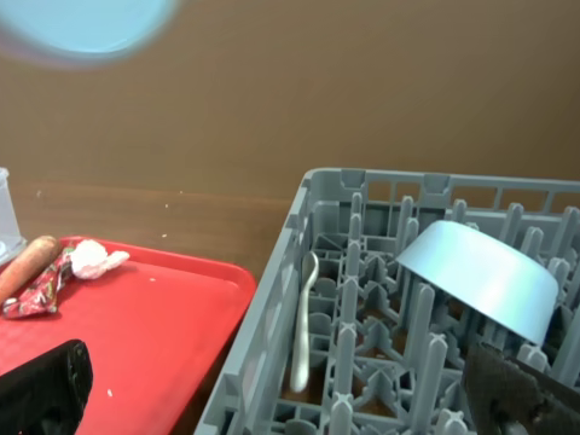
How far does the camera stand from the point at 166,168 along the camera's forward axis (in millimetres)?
663

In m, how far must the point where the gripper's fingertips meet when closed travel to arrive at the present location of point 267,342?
0.17

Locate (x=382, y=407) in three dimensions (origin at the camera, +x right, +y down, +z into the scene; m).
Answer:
(0.066, 0.137, 0.283)

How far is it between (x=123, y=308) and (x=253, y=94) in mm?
356

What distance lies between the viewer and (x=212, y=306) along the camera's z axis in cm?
39.6

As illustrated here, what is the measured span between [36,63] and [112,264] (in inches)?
16.30

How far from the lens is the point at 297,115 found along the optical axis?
0.59 meters

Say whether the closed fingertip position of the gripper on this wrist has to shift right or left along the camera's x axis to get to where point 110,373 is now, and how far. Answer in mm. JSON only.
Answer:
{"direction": "left", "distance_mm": 145}

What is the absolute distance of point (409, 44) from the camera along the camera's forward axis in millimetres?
521

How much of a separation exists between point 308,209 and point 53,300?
10.88 inches

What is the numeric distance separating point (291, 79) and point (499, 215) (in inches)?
12.94

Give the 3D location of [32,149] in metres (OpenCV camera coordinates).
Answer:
(-0.470, -0.124, 0.695)

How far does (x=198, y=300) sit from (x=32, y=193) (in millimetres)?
460

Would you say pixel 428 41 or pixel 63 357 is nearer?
pixel 63 357

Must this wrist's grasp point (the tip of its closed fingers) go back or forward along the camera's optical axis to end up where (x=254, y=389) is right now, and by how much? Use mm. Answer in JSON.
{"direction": "forward", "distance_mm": 129}

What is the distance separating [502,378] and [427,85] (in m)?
0.53

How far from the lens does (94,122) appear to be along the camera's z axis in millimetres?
650

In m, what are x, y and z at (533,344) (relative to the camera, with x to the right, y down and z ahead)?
(0.165, 0.086, 0.269)

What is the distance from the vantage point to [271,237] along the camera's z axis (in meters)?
0.53

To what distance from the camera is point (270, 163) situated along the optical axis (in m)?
0.63

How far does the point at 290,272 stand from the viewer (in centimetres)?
32.3

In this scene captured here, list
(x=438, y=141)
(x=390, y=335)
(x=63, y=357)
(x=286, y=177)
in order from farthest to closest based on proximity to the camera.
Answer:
1. (x=286, y=177)
2. (x=438, y=141)
3. (x=390, y=335)
4. (x=63, y=357)

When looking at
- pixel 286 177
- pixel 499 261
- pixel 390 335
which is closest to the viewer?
pixel 499 261

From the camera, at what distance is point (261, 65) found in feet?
1.85

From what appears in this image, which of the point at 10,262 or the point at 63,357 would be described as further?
the point at 10,262

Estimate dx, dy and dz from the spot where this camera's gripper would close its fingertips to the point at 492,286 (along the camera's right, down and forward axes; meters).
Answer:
(0.136, 0.011, 0.166)

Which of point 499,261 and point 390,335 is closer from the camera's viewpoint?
point 499,261
